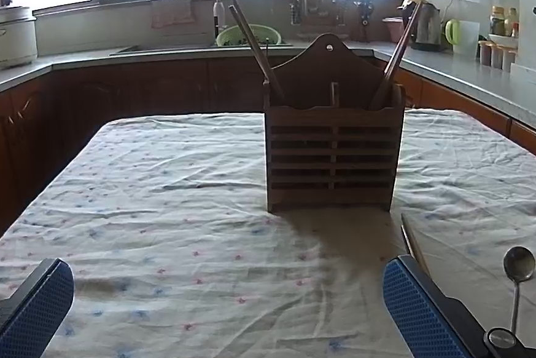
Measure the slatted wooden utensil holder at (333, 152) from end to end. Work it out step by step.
Real size ≈ 19.1 cm
Edge pixels: (333, 34), (336, 205)
Apparent size = sqrt((336 - 333)^2 + (205 - 34)^2) = 171 px
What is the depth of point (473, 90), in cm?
78.1
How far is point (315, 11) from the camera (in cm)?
180.9
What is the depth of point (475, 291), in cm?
25.1
